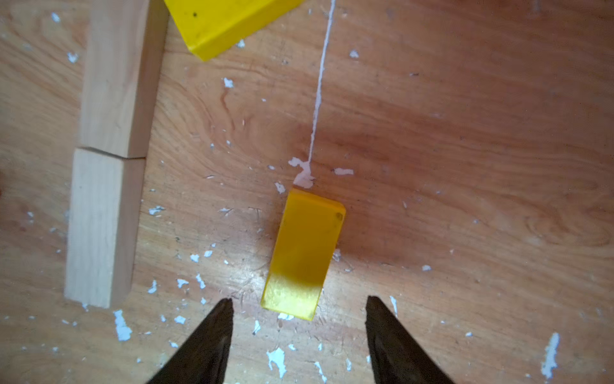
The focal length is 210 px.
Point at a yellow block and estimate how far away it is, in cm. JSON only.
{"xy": [312, 220], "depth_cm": 10.3}
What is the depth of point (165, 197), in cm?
11.8
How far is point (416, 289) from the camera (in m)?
0.122
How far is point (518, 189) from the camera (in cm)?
11.2
